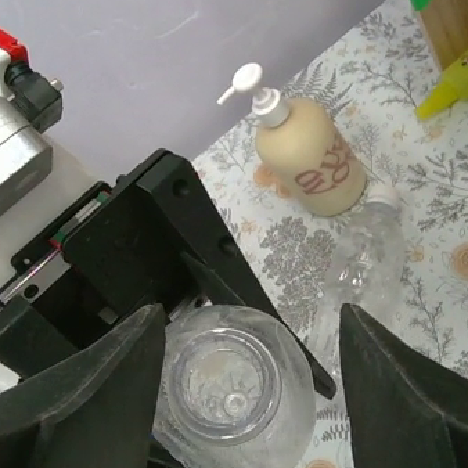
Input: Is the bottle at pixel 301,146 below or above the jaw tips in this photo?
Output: Above
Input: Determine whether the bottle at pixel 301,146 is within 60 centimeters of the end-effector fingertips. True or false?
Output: True
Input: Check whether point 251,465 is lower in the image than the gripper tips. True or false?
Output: True
